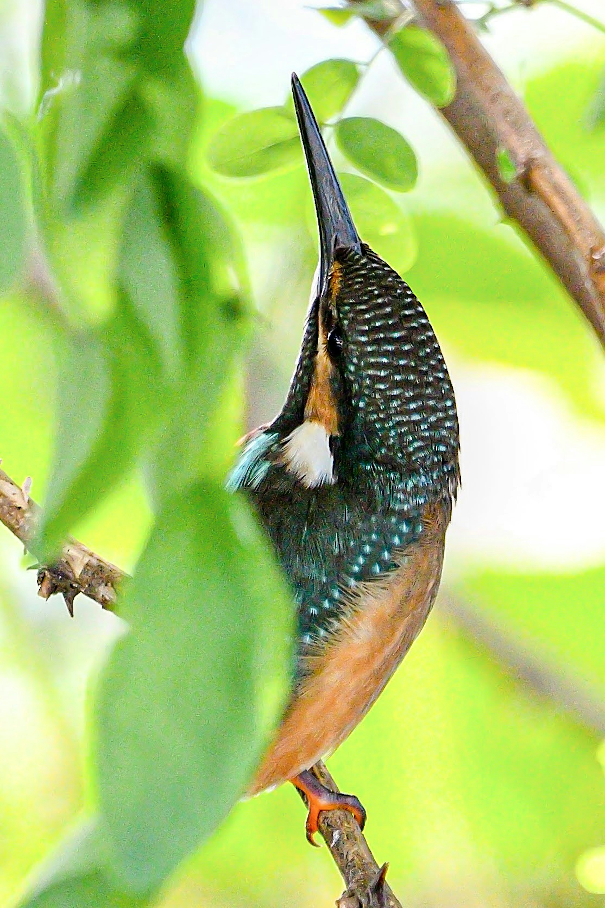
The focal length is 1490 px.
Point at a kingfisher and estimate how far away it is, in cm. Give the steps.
Pixel: (353, 488)
Opposite edges: (298, 84), (309, 836)
Span in the image = sqrt((309 - 298)**2 + (836 - 84)**2) = 752 px
Actual span ~ 14.5 cm
Distance = focal length * actual span / span in the image = 1490 * 14.5 / 752 = 28.7 cm
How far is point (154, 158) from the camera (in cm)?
16.2
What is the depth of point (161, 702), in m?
0.150
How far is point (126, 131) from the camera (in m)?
0.163
